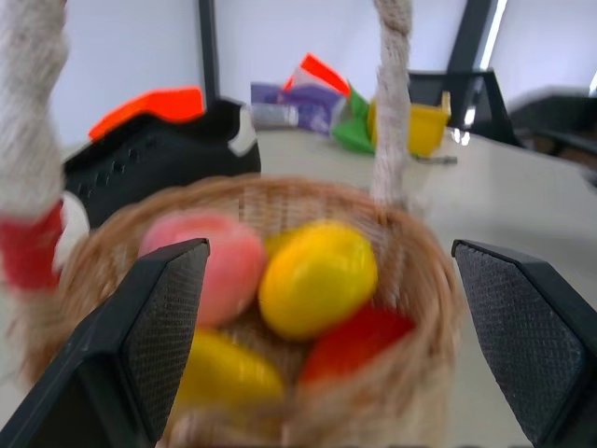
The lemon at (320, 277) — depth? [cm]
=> 18.7
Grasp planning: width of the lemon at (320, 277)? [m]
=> 0.051
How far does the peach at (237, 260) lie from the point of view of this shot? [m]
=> 0.209
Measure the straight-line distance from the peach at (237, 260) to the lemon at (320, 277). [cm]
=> 5.1
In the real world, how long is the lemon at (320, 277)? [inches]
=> 2.8
